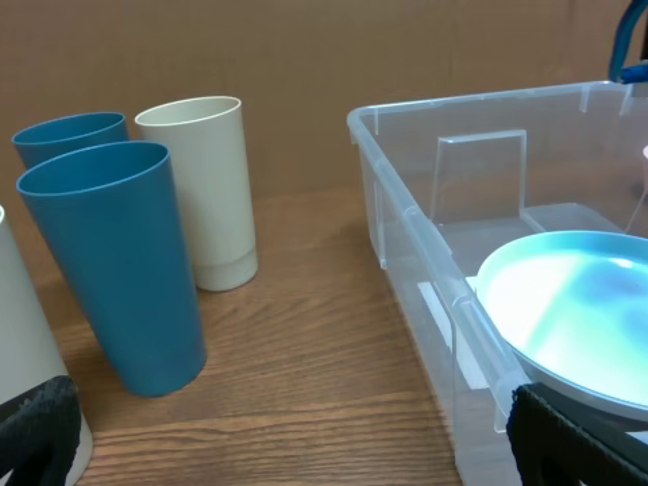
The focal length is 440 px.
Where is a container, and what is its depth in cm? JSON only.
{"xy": [496, 168], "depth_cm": 44.6}
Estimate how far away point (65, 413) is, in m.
0.089
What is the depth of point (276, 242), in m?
0.501
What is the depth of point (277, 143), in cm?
58.9
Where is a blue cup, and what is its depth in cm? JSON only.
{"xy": [97, 193], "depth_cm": 23.1}
